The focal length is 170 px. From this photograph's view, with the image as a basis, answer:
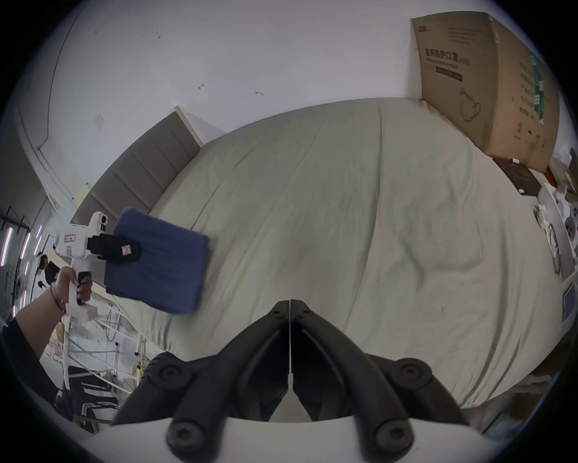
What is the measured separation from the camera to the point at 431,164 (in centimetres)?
31.0

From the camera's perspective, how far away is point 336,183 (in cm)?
37.1

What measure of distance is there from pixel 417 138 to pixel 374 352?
22.17 inches

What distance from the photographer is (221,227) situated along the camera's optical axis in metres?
0.41

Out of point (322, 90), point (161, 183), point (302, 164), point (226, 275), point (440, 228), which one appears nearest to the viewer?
point (440, 228)

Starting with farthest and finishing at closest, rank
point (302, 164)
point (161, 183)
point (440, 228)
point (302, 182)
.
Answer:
point (161, 183) → point (302, 164) → point (302, 182) → point (440, 228)

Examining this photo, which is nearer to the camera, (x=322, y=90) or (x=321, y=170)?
(x=321, y=170)

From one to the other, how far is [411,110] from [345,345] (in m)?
0.88

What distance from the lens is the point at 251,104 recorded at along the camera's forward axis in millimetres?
853

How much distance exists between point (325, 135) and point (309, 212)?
13.73 inches

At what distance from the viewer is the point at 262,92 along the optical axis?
2.569 ft

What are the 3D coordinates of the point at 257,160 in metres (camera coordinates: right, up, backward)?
(-0.110, 0.249, -0.566)

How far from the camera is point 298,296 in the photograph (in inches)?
10.17

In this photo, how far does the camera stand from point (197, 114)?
36.08 inches

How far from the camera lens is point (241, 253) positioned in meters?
0.35

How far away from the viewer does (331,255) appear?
11.03 inches

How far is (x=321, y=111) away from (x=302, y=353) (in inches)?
35.62

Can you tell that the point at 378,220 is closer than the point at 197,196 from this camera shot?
Yes

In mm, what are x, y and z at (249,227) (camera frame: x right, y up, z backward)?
(-88, 8, -381)

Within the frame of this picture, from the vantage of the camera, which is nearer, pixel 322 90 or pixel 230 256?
pixel 230 256

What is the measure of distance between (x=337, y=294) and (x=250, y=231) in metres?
0.23

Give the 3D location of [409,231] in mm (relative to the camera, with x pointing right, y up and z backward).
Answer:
(207, -1, -251)

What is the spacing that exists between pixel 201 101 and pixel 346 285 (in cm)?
129.7
